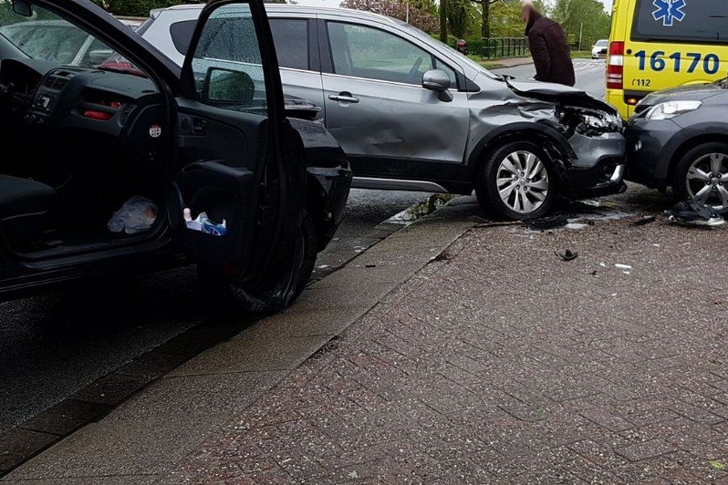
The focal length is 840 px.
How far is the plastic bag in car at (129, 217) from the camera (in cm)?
441.6
